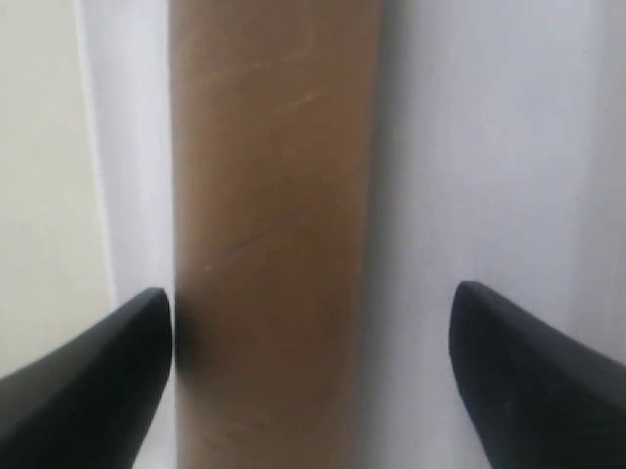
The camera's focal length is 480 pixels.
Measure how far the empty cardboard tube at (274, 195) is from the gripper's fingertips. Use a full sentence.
The empty cardboard tube at (274, 195) is located 40 millimetres from the end effector's fingertips.
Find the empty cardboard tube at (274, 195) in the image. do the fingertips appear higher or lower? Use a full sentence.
In the image, the fingertips appear lower than the empty cardboard tube at (274, 195).
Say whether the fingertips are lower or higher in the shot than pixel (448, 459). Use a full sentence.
The fingertips are higher in the shot.
